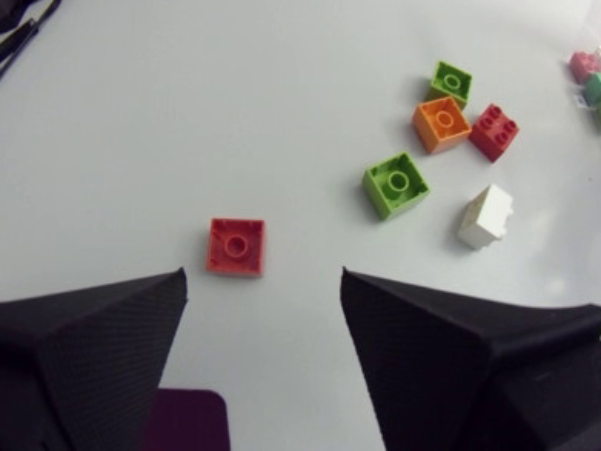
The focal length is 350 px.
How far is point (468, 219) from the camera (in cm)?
20.0
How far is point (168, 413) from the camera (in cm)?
18.1
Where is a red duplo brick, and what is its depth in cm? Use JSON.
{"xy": [494, 130], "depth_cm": 21.5}
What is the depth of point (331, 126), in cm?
24.9
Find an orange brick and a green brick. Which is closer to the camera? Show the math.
Orange brick: pixel (438, 119), depth ≈ 22.5 cm
Green brick: pixel (397, 190), depth ≈ 20.3 cm
Depths: 20.3 < 22.5
Answer: green brick
